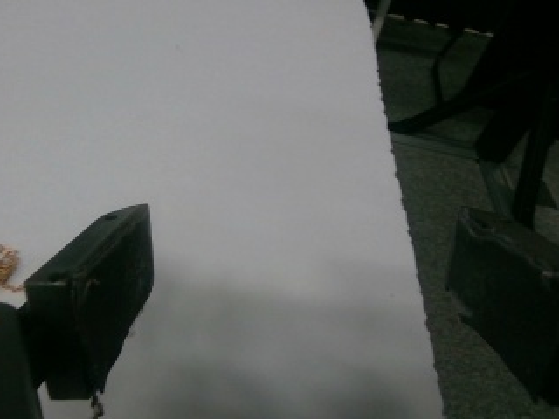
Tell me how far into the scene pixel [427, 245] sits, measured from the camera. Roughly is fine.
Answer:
107 centimetres
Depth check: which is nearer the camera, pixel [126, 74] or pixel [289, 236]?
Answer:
pixel [289, 236]
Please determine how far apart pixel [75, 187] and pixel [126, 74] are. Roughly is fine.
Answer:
9 centimetres
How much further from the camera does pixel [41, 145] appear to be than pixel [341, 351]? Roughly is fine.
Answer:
4 centimetres
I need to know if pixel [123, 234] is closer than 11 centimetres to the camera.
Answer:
yep
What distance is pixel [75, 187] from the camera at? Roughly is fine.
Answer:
15 centimetres
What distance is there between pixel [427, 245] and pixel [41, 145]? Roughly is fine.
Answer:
105 centimetres
